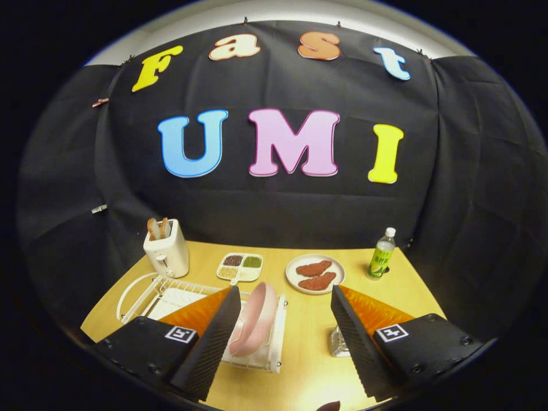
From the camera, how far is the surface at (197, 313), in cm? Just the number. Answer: 9.0
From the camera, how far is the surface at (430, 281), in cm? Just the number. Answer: 66.0
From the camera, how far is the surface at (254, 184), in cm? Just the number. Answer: 72.8
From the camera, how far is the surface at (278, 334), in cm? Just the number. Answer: 34.2
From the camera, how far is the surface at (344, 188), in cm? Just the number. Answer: 71.3
